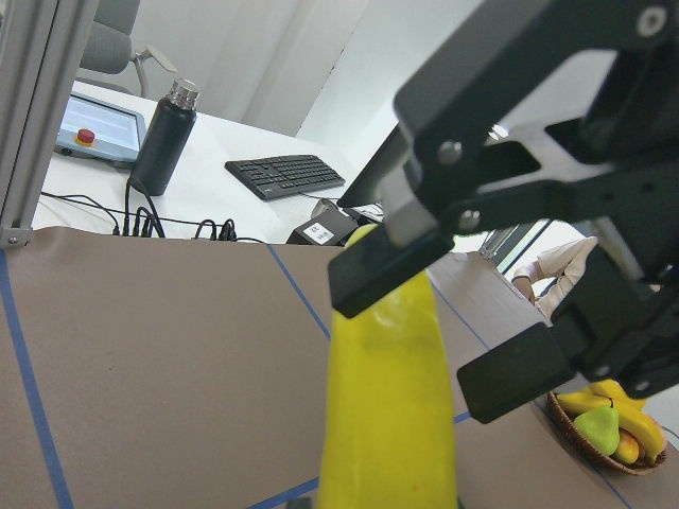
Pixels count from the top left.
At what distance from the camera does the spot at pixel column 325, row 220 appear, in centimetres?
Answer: 114.3
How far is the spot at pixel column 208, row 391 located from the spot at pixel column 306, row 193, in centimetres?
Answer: 88.1
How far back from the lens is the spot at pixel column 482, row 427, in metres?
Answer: 0.771
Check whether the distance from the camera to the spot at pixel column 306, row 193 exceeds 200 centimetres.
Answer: No.
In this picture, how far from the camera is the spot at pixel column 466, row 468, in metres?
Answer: 0.678
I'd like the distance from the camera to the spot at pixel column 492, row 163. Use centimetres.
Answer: 18.1
